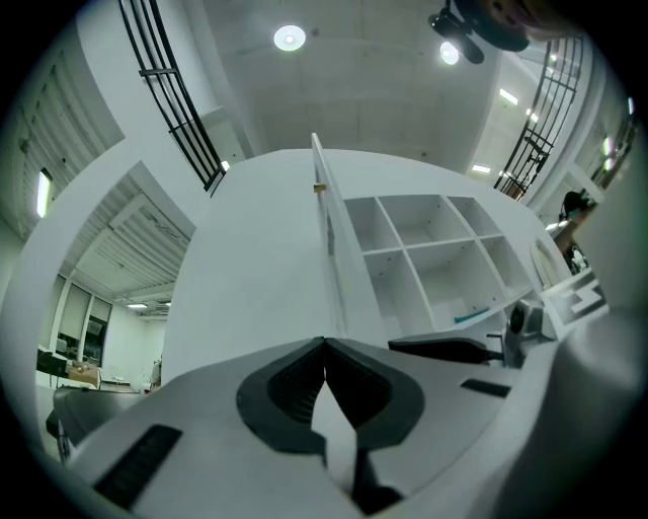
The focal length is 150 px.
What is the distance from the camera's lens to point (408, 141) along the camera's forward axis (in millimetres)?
3766

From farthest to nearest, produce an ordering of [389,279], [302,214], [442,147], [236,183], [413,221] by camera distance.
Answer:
[442,147], [236,183], [302,214], [413,221], [389,279]

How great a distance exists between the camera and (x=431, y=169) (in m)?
1.322

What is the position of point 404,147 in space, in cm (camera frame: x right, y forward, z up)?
(265.7, 395.2, 370.2)

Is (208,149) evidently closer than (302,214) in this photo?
No

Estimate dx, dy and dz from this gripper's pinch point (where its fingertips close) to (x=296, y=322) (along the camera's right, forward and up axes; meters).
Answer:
(-0.132, 0.566, -0.234)

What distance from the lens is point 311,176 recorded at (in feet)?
4.398

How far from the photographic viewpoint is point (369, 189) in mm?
1146

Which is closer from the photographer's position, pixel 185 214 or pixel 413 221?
pixel 413 221

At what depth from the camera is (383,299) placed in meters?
0.672

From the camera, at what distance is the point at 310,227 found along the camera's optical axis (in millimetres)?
979

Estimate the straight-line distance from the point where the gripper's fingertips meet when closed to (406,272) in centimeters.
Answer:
50.6

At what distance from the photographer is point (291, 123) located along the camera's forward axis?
336.4 cm

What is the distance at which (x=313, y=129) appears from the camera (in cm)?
358.6

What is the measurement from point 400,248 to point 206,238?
4.514ft

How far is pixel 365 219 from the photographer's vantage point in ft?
2.616

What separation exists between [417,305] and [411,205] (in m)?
0.566

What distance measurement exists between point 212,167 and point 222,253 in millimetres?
1672

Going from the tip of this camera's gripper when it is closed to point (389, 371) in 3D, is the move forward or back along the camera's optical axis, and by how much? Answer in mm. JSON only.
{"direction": "back", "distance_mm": 48}

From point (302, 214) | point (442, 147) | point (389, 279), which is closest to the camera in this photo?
point (389, 279)

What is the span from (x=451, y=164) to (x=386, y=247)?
18.176 ft

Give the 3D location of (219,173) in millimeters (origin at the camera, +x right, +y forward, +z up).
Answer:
(-1528, 1823, 1290)

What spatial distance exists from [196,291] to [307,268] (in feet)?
2.477

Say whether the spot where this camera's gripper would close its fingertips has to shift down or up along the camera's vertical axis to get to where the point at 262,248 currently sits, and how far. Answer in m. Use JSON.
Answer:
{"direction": "up", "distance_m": 0.131}

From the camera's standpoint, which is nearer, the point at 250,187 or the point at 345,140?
the point at 250,187

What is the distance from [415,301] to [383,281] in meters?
0.246

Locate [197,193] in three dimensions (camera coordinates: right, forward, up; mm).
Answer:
(-1255, 1211, 685)
